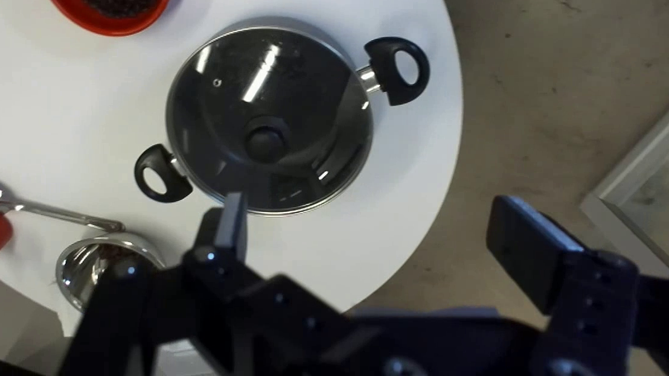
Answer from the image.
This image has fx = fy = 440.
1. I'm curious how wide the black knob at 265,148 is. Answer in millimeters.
Approx. 47 millimeters
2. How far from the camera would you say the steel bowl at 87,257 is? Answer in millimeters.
Approx. 725 millimeters
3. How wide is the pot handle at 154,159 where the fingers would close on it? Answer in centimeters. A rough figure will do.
Approx. 6 centimeters
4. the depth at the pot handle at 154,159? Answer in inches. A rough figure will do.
Approx. 22 inches
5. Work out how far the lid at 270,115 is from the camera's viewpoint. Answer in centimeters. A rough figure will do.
Approx. 51 centimeters
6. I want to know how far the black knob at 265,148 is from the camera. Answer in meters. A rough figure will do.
Approx. 0.49 meters
